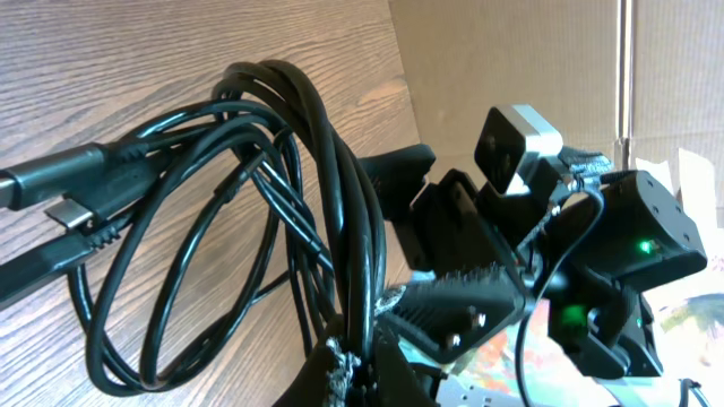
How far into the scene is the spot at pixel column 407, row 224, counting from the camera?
26.9 centimeters.

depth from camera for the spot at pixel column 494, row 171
21.3 centimeters.

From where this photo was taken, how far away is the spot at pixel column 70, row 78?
29.7 centimeters.

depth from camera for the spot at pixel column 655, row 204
22.4 centimeters.

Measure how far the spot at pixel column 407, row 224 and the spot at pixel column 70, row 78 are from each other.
29.7 centimeters.

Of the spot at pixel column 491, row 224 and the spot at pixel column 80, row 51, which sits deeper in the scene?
The spot at pixel column 80, row 51.

